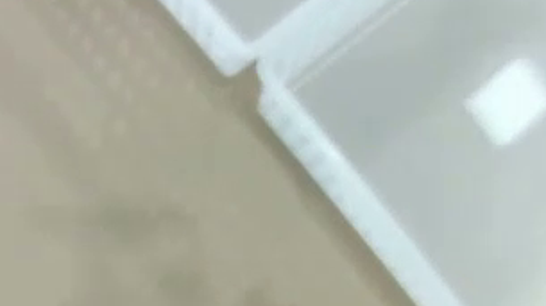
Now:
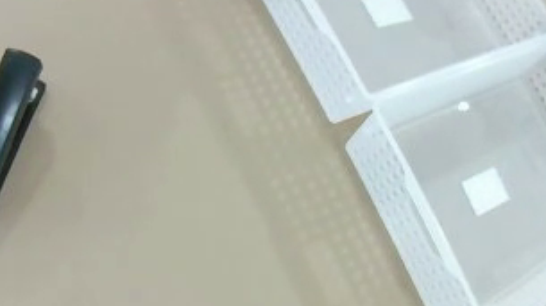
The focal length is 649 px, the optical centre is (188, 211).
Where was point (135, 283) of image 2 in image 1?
out of view
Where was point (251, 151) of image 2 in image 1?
[104, 168]
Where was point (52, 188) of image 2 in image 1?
out of view
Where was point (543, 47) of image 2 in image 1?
out of view
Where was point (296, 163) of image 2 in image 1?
[181, 163]
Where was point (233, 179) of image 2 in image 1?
[85, 225]
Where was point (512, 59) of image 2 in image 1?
out of view
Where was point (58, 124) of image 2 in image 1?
out of view
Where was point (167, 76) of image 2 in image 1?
out of view
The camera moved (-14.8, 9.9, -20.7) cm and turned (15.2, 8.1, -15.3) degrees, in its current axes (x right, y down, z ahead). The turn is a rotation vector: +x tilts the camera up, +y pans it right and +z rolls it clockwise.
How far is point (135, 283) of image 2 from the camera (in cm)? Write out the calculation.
Match in image 1: out of view, so can't triangulate
Depth ≈ 47.8 cm
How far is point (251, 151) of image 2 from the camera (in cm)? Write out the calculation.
Match in image 1: (104, 168)
Lens distortion: small
Corrected for the turn = (104, 168) rotated by (-15.2, -8.1, 15.3) degrees = (-1, 307)
Shift in x = -1 - 251 = -252 px
Pixels from centre = -1 - 188 = -189 px
Depth = (focal length · move right - pixels from centre · move ahead) / shift = (649 · (-14.8) - (-189) · (-20.7)) / (-252) = (-9605.2 - 3912.3) / (-252) = -13517.5 / (-252) = 53.6 cm
